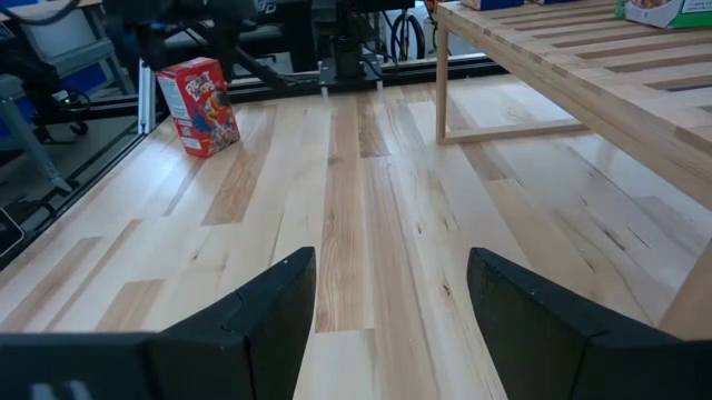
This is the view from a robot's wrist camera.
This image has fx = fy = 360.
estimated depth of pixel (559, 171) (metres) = 0.418
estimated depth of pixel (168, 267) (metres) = 0.349
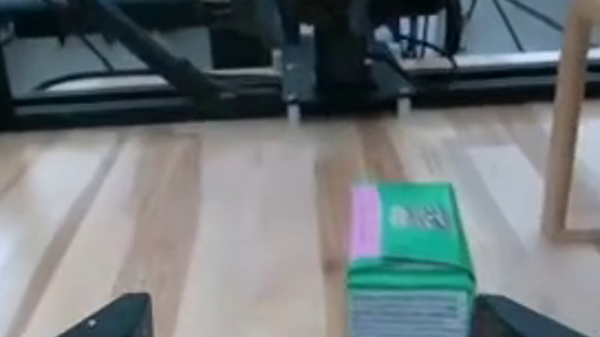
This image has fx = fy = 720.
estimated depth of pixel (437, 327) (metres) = 0.237
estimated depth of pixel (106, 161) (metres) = 0.670
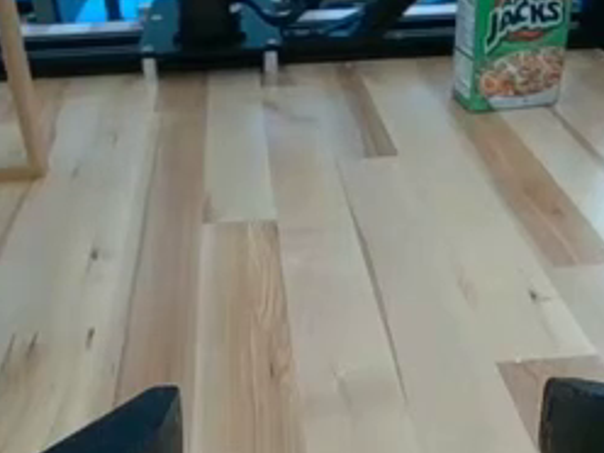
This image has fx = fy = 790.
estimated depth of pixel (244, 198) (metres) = 0.493
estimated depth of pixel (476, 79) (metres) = 0.602
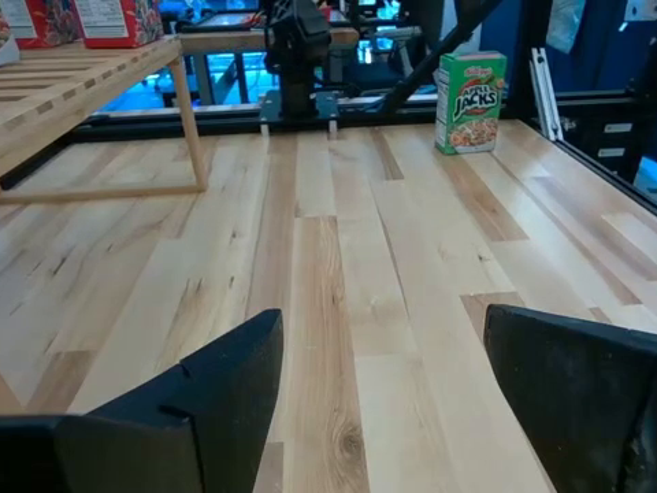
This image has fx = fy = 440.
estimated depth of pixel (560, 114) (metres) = 0.725
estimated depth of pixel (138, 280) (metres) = 0.383
